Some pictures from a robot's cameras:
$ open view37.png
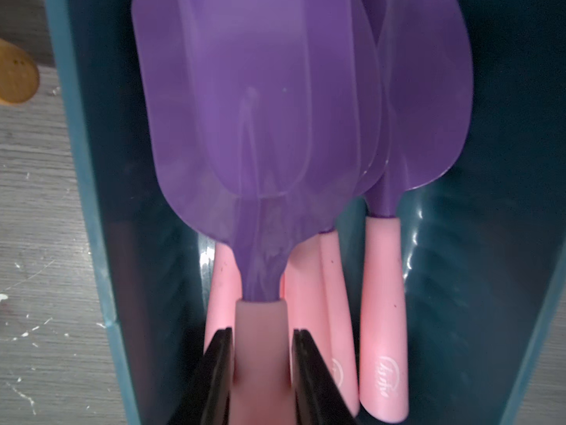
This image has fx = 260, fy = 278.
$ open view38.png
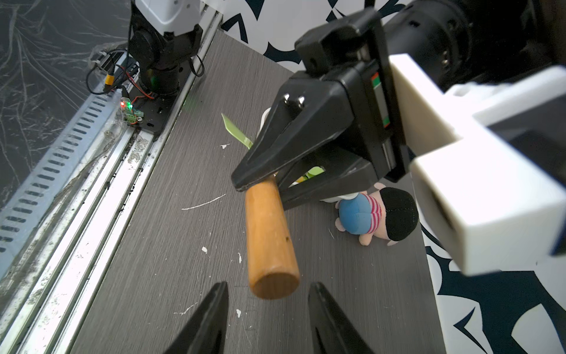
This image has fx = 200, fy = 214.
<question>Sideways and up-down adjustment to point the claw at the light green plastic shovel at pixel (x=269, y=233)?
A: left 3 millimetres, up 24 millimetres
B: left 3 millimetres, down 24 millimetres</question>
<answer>A</answer>
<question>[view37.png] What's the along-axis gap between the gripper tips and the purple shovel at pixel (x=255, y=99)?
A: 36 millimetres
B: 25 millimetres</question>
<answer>B</answer>
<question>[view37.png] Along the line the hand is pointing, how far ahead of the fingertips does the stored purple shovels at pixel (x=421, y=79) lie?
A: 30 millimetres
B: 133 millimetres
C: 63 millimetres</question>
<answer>C</answer>
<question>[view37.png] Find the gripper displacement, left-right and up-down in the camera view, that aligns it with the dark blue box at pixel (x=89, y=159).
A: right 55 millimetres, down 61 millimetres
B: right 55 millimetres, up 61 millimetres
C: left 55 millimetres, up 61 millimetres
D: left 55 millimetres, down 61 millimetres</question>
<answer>C</answer>
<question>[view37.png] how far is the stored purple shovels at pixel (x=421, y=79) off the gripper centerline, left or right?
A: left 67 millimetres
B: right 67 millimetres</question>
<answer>B</answer>
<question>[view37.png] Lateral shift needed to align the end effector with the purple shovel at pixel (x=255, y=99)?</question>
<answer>Left 5 millimetres</answer>
